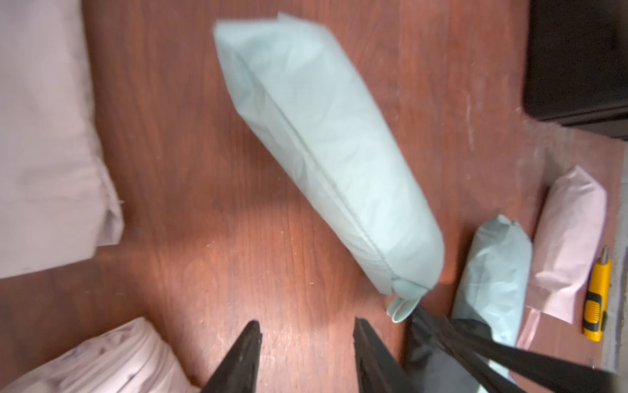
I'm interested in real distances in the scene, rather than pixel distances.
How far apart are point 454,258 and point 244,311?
0.683ft

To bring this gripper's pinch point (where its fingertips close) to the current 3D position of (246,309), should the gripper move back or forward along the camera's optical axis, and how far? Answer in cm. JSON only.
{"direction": "forward", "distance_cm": 4.7}

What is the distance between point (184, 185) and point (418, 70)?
0.20 metres

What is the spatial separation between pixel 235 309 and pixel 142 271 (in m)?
0.06

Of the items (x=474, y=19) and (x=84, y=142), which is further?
(x=474, y=19)

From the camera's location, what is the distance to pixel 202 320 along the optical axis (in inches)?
5.20

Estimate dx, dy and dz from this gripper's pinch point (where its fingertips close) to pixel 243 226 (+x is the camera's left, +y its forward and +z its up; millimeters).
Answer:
(41, 42, 36)

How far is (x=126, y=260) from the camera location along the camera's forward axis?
0.378 feet

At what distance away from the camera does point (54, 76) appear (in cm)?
9.0

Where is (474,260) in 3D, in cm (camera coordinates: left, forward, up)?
(-16.0, 21.4, -5.3)

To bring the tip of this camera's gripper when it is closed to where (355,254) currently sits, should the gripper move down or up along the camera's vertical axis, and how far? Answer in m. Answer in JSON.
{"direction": "up", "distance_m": 0.020}

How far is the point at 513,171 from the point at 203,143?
13.02 inches

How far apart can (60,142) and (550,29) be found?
408mm

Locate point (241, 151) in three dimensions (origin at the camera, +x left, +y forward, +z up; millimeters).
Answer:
(41, 134, 29)

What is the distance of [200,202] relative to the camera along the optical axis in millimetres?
127

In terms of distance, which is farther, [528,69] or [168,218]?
[528,69]

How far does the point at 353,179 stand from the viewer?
11.2 centimetres

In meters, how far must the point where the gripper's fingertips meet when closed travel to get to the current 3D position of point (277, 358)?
0.08

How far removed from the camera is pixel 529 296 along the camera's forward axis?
272mm

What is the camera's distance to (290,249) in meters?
0.15

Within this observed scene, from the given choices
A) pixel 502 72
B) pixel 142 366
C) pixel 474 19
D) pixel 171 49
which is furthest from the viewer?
pixel 502 72

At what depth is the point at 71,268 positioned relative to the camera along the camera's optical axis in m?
0.11

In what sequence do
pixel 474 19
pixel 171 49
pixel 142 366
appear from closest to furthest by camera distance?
pixel 142 366, pixel 171 49, pixel 474 19

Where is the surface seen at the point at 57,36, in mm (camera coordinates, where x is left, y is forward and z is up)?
(104, 91, 64)

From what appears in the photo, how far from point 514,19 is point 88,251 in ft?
1.33

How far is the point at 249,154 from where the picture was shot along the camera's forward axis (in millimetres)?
136
